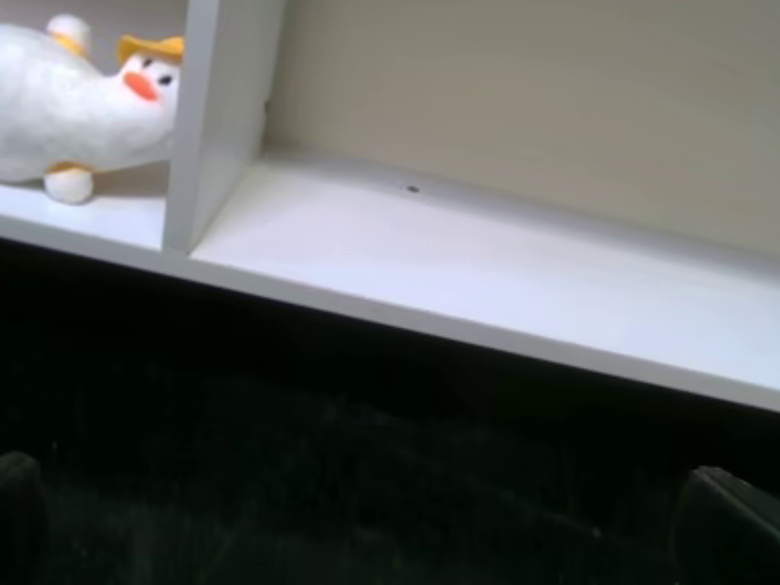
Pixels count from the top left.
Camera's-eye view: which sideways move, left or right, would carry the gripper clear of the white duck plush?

Right.

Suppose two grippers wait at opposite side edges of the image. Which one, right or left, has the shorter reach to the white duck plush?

Left.

